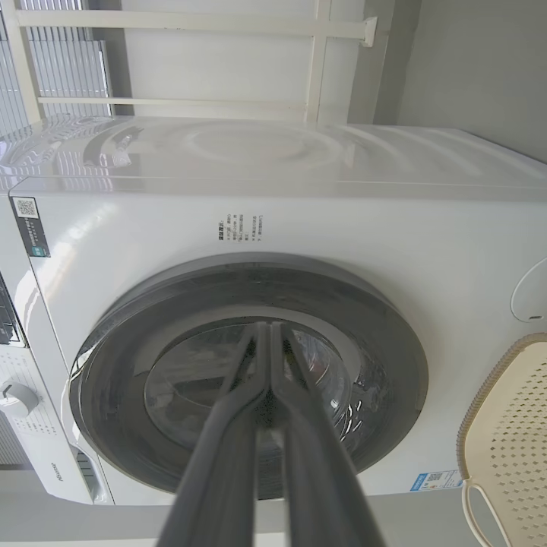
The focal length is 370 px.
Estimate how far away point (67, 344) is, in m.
0.468
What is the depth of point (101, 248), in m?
0.397
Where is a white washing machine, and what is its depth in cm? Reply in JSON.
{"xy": [126, 234], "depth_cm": 39.2}
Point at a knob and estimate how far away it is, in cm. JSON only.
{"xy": [14, 397], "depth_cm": 50.7}
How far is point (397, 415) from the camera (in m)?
0.528
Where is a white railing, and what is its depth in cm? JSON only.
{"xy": [318, 27], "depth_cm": 106.7}
